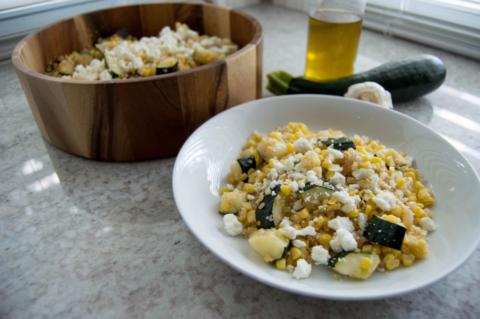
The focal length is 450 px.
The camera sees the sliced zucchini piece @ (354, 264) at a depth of 31 cm.
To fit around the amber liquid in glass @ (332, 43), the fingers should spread 6 cm.
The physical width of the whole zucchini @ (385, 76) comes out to 4 cm.
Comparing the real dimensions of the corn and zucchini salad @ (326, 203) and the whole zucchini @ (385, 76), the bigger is the whole zucchini.
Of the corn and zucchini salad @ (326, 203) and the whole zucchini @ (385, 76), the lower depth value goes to the corn and zucchini salad.
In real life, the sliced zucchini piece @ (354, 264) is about 3 cm long.
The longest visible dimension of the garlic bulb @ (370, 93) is 5 cm.
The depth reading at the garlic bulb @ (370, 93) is 47 cm.
